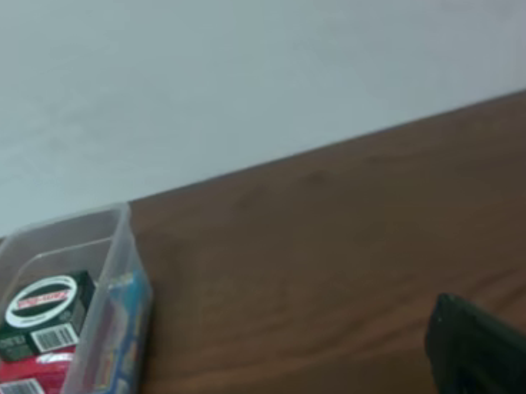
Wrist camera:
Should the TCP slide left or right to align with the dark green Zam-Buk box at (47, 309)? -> Left.
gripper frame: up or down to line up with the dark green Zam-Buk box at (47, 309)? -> Down.
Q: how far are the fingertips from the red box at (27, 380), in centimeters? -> 28.7 centimeters.
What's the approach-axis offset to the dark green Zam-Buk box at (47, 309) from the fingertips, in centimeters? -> 18.9 centimeters.
